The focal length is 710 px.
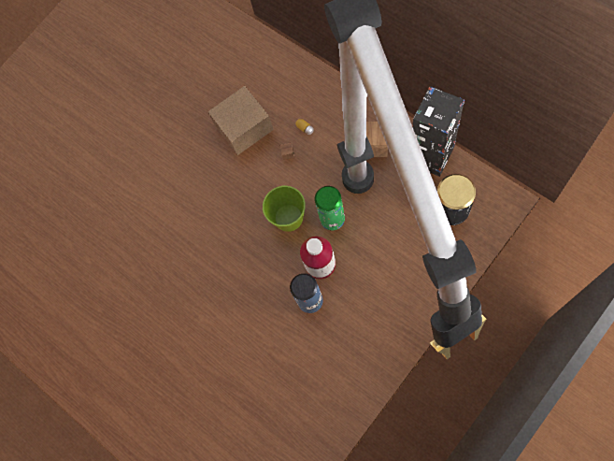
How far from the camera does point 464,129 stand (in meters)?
2.283

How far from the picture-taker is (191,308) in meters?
1.509

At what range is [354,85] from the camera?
1070 mm

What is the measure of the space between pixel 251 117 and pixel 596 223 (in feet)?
4.150

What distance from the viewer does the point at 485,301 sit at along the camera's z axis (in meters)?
2.222

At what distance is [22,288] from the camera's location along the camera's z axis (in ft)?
5.129

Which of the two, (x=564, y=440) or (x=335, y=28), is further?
(x=564, y=440)

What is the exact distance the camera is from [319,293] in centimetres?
139.8

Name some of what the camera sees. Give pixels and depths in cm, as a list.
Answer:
- can (330,208): 140.1 cm
- block (377,139): 151.0 cm
- box (241,120): 155.1 cm

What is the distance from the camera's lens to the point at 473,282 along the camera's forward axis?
1.462 meters

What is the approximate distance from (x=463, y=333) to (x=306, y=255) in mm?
399

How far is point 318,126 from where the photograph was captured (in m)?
1.605

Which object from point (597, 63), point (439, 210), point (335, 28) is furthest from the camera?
point (597, 63)

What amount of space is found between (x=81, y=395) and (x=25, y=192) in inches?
19.47

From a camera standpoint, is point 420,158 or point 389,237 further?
point 389,237

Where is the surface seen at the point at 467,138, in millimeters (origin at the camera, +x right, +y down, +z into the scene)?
(516, -294, 2320)

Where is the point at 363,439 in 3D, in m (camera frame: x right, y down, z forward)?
(0.168, 0.627, 2.135)

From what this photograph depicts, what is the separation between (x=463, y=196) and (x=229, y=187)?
1.672 feet
